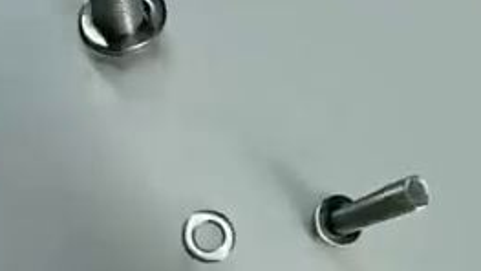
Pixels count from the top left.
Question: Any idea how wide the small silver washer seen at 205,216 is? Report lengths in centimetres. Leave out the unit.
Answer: 1.9

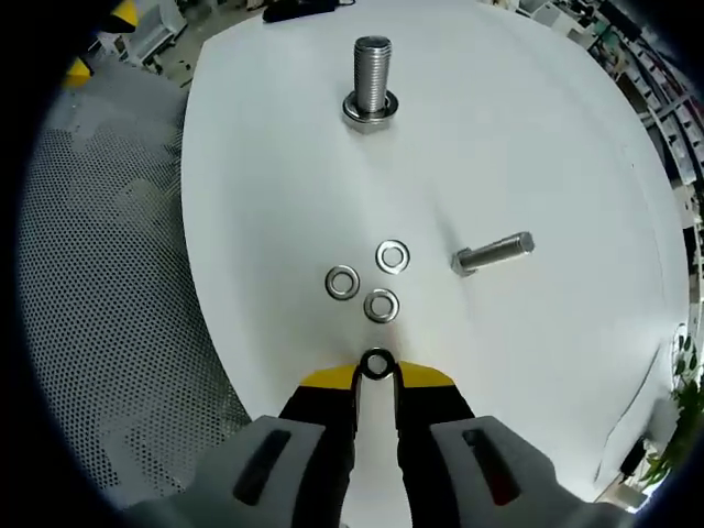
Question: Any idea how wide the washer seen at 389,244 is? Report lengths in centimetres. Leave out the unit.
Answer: 1.8

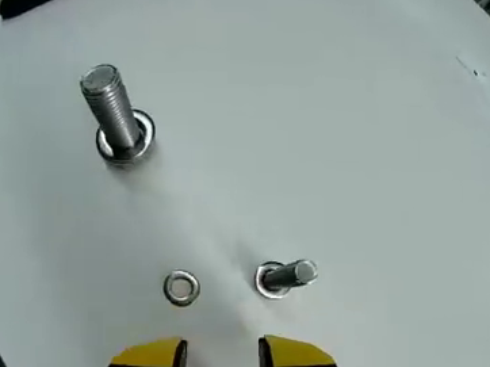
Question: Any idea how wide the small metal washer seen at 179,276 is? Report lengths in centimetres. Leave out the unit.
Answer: 1.9

